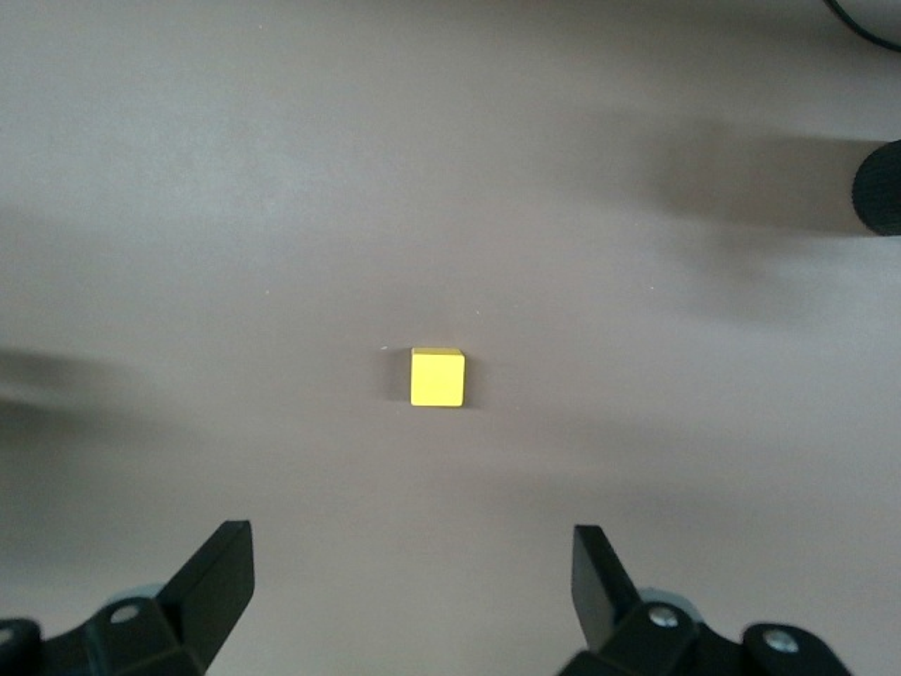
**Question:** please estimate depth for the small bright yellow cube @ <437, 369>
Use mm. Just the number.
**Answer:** 519

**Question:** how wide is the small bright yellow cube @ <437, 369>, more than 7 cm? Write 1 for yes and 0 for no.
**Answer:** 0

